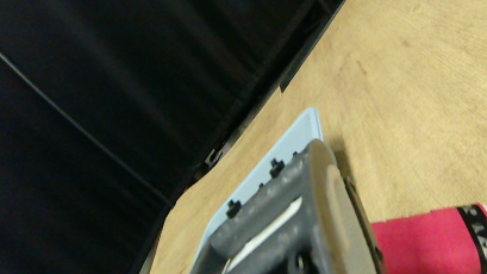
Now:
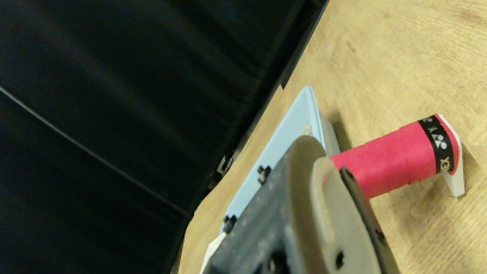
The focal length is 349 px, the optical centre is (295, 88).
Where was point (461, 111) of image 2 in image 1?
out of view
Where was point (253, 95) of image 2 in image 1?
[245, 97]
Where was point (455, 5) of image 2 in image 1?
out of view
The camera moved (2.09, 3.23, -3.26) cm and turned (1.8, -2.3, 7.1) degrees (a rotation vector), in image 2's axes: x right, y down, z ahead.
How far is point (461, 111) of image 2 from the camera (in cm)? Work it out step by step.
Match in image 1: out of view, so can't triangulate
Depth by eye ≈ 21.6 cm
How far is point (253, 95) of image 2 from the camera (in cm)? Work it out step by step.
Match in image 1: (245, 97)
Lens distortion: small
Without the rotation = (245, 97) rotated by (-1.8, 2.3, -7.1) degrees = (261, 113)
Disparity in y = 113 - 95 = 18 px
Pixels from centre = 113 - 88 = 25 px
Depth = (focal length × move down - pixels from centre × move ahead) / disparity = (349 × 3.23 - 25 × (-3.26)) / 18 = (1127.27 - (-81.5)) / 18 = 1208.77 / 18 = 67.2 cm
